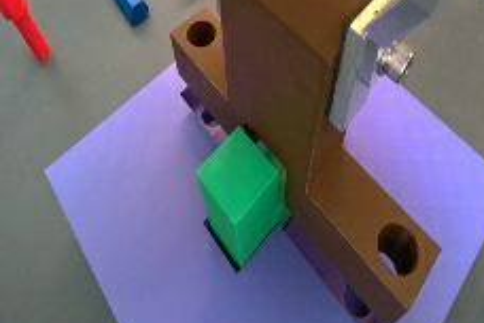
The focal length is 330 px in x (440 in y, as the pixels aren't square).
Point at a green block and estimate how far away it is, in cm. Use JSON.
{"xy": [240, 188], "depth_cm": 16.4}
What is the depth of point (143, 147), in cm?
23.7
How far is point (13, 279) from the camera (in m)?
0.249
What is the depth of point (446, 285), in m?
0.198
